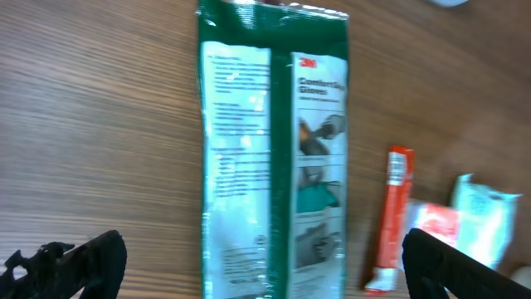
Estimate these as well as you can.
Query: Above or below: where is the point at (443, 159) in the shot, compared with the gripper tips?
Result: above
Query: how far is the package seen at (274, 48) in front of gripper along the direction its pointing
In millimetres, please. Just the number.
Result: 164
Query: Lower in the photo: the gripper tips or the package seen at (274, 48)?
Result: the gripper tips
